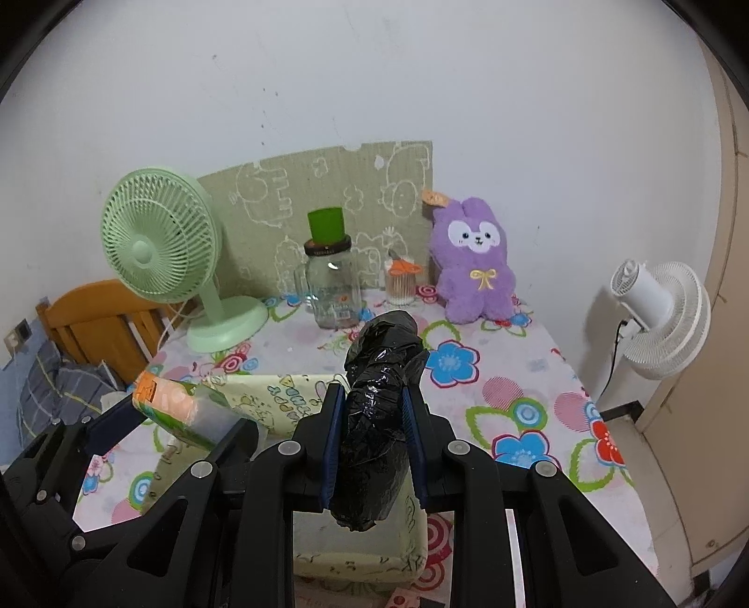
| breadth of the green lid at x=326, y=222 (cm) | 4.9 |
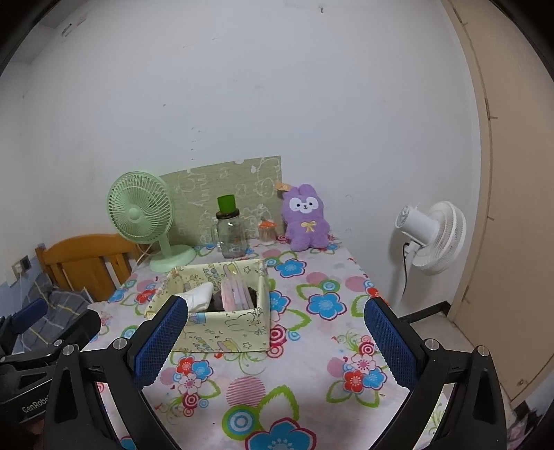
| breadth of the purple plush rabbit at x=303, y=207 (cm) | 11.9 |
